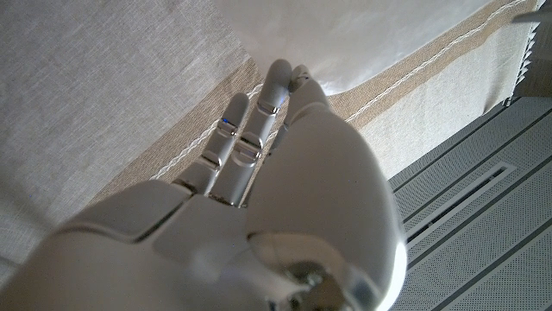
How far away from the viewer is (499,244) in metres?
0.991

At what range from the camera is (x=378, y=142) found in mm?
619

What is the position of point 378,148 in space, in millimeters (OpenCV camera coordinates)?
(325, -43, 633)

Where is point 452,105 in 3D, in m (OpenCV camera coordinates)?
(0.583, -0.176, 0.648)

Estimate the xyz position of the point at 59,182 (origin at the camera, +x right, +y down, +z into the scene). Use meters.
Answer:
(-0.423, 0.037, 0.369)

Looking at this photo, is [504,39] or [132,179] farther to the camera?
[504,39]

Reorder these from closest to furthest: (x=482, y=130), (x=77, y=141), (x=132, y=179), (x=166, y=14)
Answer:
(x=166, y=14) < (x=77, y=141) < (x=132, y=179) < (x=482, y=130)

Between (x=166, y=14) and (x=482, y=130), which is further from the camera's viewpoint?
(x=482, y=130)

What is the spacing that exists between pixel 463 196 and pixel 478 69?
911 mm

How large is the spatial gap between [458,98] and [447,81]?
0.102 meters

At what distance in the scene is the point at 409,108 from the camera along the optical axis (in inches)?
23.32

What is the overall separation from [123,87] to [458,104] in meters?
0.941

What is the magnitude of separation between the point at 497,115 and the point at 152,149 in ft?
6.968

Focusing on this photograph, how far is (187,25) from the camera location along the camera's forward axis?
0.333 m

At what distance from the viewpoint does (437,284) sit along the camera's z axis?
100.3 centimetres

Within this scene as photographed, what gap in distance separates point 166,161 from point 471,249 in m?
1.481

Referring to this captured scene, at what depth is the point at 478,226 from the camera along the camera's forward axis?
1073 mm

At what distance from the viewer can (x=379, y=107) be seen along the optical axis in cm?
55.5

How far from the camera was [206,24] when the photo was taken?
0.341 m

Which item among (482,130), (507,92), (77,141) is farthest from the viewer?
(482,130)

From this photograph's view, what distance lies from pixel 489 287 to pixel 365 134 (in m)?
1.025

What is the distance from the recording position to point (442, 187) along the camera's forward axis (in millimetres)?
1271

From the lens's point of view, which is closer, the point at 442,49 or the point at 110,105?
the point at 110,105
